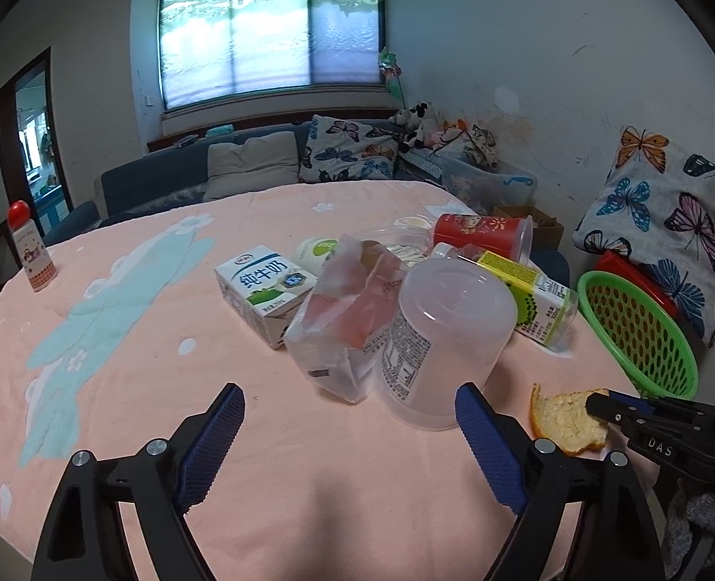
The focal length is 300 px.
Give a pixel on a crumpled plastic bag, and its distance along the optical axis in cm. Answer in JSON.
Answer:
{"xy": [342, 316], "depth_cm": 21.1}

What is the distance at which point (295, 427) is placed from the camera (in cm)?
19.2

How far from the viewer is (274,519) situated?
0.447 feet

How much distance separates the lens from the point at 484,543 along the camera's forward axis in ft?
0.391

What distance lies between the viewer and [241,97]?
2032 mm

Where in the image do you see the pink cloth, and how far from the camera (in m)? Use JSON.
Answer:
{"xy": [154, 364], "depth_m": 0.231}

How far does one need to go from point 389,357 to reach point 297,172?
5.916 ft

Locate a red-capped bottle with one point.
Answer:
(31, 253)

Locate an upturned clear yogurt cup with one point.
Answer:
(439, 344)

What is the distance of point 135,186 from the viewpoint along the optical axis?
1552 millimetres

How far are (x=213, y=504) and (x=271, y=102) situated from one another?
2.730 m

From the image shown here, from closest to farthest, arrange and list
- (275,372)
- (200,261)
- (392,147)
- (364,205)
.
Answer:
(275,372) → (200,261) → (364,205) → (392,147)

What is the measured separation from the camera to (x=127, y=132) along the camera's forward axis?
143.8 centimetres

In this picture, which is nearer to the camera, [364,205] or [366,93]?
[364,205]

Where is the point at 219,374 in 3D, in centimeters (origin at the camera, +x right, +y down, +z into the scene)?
(-11.8, 7.1, 22.9)

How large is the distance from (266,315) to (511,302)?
18.1 centimetres

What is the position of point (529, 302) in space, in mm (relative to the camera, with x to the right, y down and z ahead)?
(162, 9, 248)

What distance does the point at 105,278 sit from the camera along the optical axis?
0.359 m

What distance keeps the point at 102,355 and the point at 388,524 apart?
325 millimetres

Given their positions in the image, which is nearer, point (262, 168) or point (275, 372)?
point (275, 372)

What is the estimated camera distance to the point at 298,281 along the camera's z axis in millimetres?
262

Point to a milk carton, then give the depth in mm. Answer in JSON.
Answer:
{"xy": [264, 289], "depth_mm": 254}
